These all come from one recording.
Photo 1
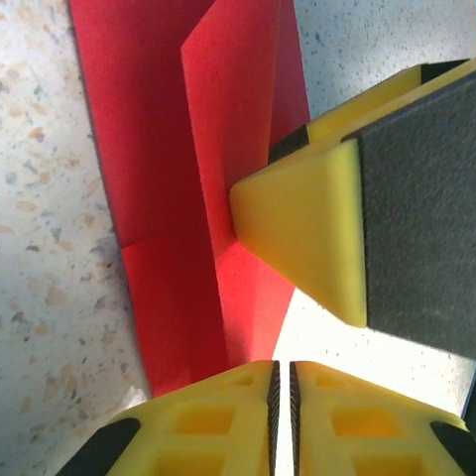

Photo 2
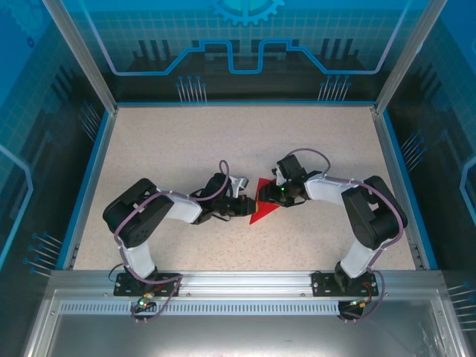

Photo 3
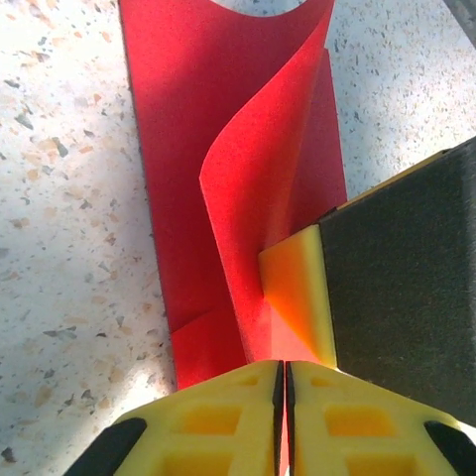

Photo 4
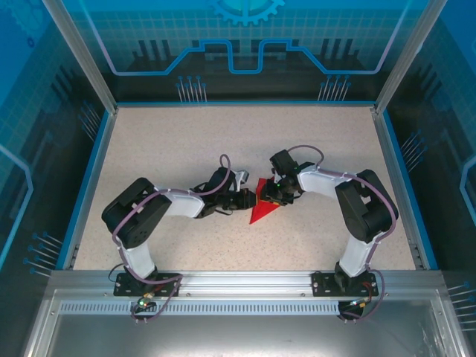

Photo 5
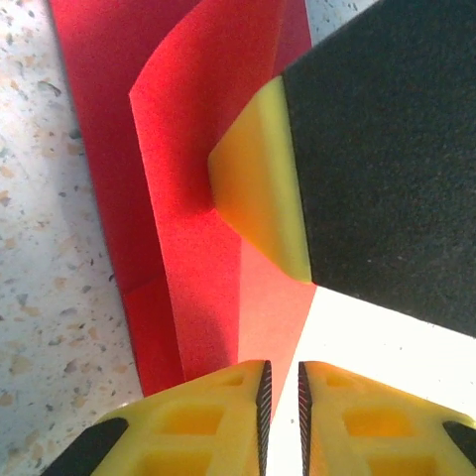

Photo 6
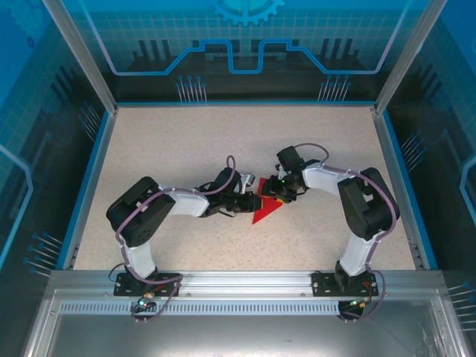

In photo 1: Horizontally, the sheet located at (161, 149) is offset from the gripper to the left.
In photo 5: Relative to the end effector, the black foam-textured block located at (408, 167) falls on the right.
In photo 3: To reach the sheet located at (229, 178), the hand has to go left.
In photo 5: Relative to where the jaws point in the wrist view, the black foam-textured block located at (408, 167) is 5.6 centimetres up.
